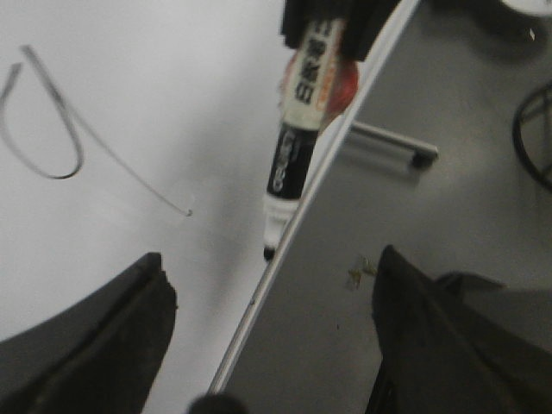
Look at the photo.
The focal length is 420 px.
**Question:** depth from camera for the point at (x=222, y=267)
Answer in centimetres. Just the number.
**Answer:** 38

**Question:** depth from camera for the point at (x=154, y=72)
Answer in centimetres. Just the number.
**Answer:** 32

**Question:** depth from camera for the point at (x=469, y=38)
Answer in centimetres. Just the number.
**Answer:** 151

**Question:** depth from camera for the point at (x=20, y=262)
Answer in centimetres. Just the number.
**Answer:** 27

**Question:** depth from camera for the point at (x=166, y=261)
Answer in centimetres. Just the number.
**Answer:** 34

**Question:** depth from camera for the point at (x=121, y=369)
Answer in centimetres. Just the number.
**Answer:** 9

